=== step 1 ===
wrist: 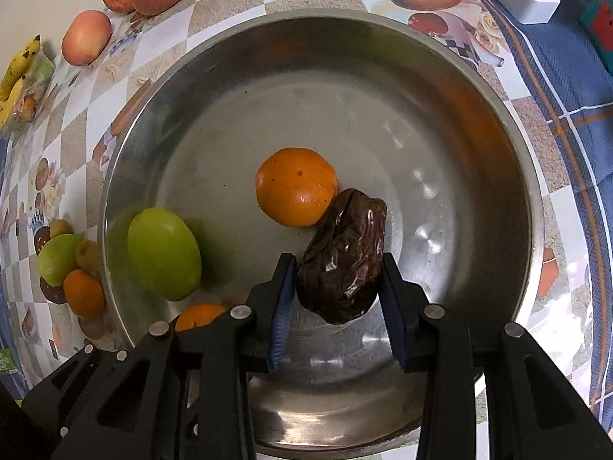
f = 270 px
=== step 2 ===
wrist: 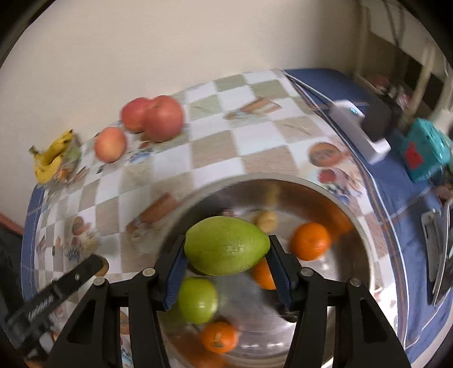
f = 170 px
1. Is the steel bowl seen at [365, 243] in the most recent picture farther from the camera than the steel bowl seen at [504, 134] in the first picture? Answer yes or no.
Yes.
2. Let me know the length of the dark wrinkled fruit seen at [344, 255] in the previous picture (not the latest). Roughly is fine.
0.05 m.
